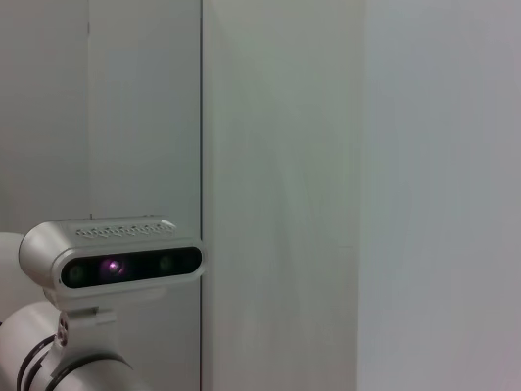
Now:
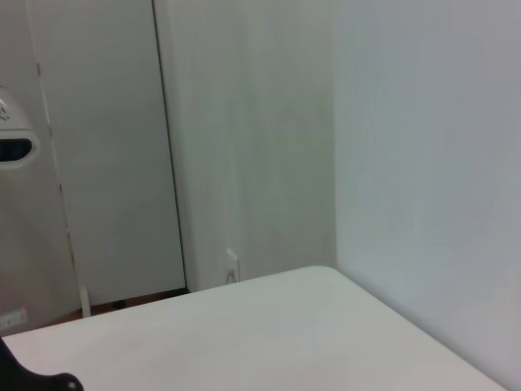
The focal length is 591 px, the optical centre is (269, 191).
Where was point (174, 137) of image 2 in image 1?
[206, 289]
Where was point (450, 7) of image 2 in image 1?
[457, 216]
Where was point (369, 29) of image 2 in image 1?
[390, 222]
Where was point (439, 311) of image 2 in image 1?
out of view
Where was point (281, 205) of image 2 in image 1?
[304, 369]
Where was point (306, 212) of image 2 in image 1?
[328, 379]
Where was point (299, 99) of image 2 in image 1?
[327, 268]
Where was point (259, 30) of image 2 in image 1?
[295, 203]
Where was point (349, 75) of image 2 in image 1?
[372, 259]
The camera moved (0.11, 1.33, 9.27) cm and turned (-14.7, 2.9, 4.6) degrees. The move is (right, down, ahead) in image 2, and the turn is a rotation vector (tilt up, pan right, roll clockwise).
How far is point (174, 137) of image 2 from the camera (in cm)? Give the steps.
Match in image 1: (206, 289)
Lens distortion: small
Corrected for the turn = (206, 289) rotated by (14.7, -2.9, -4.6) degrees = (178, 143)
Shift in y = 143 − 137 = 6 px, too small to triangulate
Depth ≈ 208.9 cm
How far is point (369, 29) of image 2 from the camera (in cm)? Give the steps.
Match in image 1: (390, 222)
Lens distortion: small
Corrected for the turn = (390, 222) rotated by (14.7, -2.9, -4.6) degrees = (357, 60)
Shift in y = 60 − 29 = 31 px
Pixels from centre = 60 − 191 = -131 px
Depth = (focal length × move down − pixels from centre × move ahead) ÷ shift = (591 × 1.33 − (-131) × 9.27) ÷ 31 = (786.03 − (-1214.37)) ÷ 31 = 2000.4 ÷ 31 = 64.5 cm
